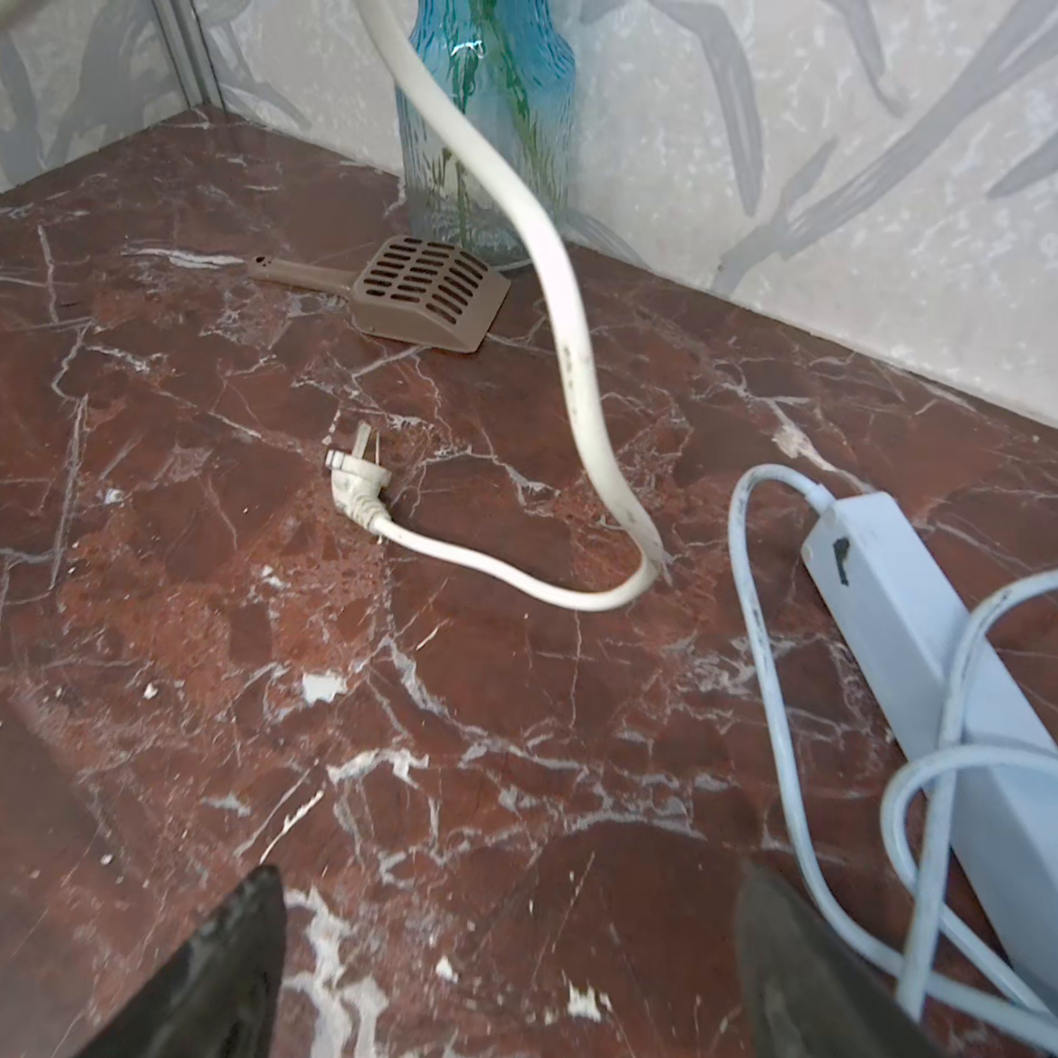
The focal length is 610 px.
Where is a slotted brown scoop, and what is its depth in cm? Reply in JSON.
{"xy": [426, 294], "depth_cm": 40.6}
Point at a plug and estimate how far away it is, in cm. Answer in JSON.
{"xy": [360, 478], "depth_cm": 32.8}
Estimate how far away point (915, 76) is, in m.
0.339
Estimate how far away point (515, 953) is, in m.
0.221
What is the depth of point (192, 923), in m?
0.227
